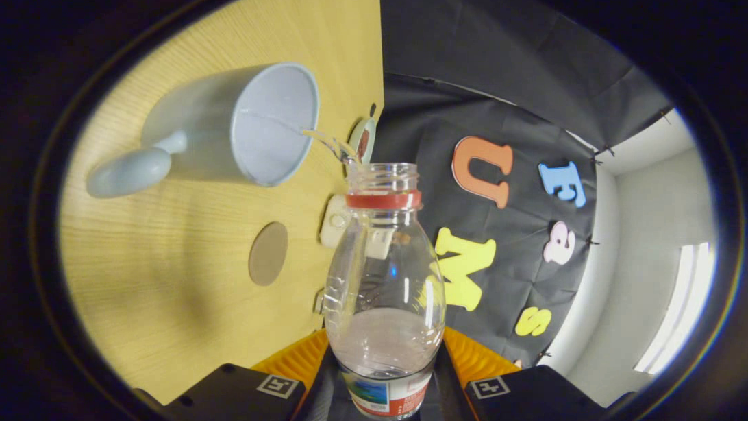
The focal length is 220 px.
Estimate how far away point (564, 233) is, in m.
0.967
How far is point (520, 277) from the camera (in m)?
0.945
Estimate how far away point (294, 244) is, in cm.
41.3
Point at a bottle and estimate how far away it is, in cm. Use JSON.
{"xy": [383, 308], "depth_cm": 9.1}
